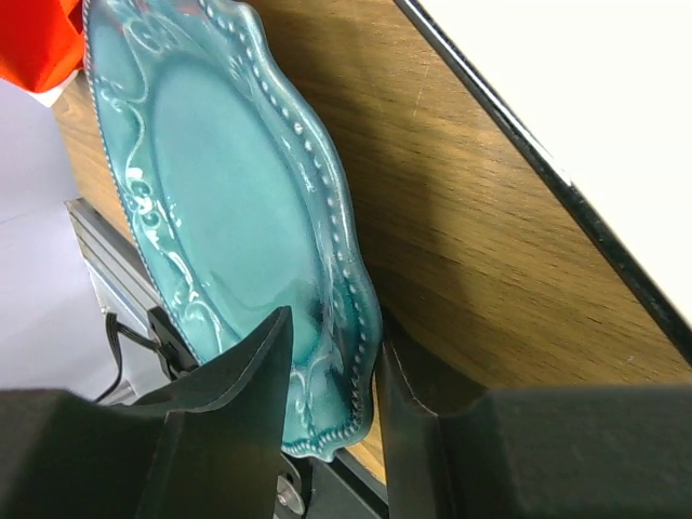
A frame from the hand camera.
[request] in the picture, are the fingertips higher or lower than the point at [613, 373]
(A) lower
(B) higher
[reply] (B)
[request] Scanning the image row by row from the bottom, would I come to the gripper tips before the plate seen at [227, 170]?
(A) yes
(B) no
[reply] (A)
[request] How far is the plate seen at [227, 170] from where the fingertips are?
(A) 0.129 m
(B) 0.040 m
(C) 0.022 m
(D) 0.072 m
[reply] (D)
